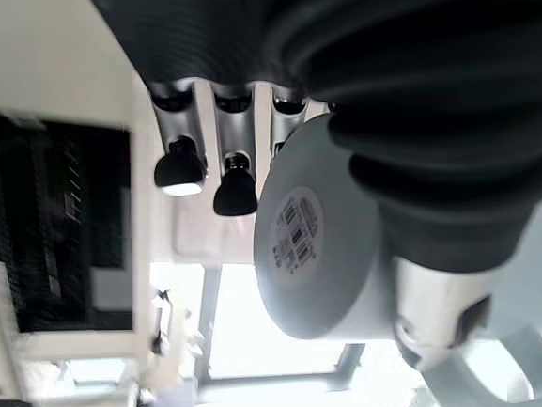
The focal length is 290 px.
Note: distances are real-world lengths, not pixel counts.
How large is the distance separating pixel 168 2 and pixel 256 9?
2.1 cm

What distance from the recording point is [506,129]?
0.165 feet

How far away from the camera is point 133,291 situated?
80.1 cm

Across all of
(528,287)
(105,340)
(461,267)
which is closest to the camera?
(461,267)

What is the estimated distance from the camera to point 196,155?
13.3 cm

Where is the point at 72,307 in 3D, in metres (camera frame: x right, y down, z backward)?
(-0.531, 0.282, -0.808)

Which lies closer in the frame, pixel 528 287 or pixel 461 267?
pixel 461 267

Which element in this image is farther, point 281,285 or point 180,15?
point 281,285

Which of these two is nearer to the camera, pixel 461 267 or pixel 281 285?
pixel 461 267

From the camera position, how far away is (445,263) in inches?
2.64

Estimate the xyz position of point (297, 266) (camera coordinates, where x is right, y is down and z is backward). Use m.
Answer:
(0.009, 0.022, -0.099)

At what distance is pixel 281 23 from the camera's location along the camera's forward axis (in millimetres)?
64

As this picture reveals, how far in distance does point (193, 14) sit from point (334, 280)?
0.077m

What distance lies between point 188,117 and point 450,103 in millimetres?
98

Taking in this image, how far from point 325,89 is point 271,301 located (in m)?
0.075

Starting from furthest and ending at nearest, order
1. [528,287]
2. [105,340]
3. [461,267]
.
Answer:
[105,340], [528,287], [461,267]

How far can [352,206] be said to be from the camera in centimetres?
8.2

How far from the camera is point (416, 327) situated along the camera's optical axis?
77mm

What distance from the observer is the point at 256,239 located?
12.9 centimetres

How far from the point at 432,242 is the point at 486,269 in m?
0.013

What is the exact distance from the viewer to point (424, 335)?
0.076 metres

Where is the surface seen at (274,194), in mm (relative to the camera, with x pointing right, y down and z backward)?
(2, -4, -118)

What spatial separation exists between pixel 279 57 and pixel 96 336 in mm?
999
